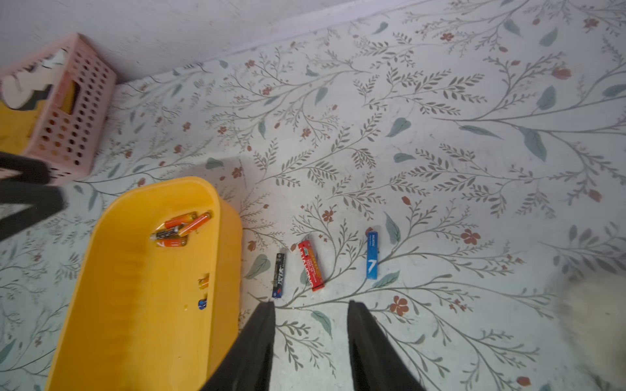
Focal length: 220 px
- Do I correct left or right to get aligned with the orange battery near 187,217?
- Left.
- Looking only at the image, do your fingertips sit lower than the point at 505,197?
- Yes.
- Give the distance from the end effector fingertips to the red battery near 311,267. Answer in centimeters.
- The fingertips are 12.9 centimeters from the red battery near 311,267.
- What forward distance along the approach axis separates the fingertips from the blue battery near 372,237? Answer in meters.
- About 0.117 meters, forward only.
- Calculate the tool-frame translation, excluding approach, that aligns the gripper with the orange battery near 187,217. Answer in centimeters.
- In the gripper's frame, pointing the fingers straight at the orange battery near 187,217 calls for a shift of 16.2 centimeters to the left and 6.9 centimeters down.
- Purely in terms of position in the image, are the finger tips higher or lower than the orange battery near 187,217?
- In the image, the finger tips appear lower than the orange battery near 187,217.
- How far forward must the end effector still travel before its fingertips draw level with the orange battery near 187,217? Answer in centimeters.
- 17.8 centimeters along the approach axis.
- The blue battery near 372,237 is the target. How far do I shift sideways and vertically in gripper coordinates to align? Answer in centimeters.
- The in-plane displacement from the gripper axis to the blue battery near 372,237 amounts to 6.2 centimeters to the right and 4.9 centimeters down.
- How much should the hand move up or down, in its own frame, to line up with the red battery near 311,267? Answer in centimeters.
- The up/down offset of the red battery near 311,267 from the tool axis, in the end effector's frame, is 7.6 centimeters down.
